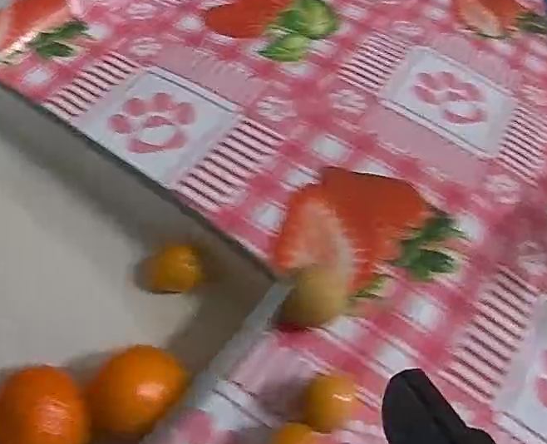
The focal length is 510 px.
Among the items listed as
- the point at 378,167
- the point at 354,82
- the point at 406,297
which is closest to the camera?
the point at 406,297

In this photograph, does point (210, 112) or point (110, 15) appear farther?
point (110, 15)

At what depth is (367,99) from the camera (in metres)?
0.288

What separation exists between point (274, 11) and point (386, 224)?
0.581 ft

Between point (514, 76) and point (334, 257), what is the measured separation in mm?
196

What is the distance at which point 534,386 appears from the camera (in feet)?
0.660

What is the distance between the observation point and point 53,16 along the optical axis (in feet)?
0.984

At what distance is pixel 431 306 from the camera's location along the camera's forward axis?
0.723 ft

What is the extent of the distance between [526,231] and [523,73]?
13.3 centimetres

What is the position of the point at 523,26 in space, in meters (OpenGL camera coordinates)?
(0.204, 0.150, -0.348)

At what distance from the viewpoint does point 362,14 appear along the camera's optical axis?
336 mm

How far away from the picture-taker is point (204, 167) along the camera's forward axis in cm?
25.7

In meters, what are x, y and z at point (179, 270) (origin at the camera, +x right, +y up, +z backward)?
(-0.038, -0.020, -0.205)

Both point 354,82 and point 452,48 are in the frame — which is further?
point 452,48

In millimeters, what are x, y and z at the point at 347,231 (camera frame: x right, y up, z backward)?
(35, -4, -239)

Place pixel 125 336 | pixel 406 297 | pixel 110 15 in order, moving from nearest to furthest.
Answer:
1. pixel 125 336
2. pixel 406 297
3. pixel 110 15

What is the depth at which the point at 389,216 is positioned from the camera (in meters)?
0.245

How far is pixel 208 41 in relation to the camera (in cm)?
31.2

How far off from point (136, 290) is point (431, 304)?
0.131 metres

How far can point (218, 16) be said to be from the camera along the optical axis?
32.8cm

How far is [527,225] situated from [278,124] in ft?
0.477

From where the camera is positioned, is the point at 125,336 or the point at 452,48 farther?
the point at 452,48
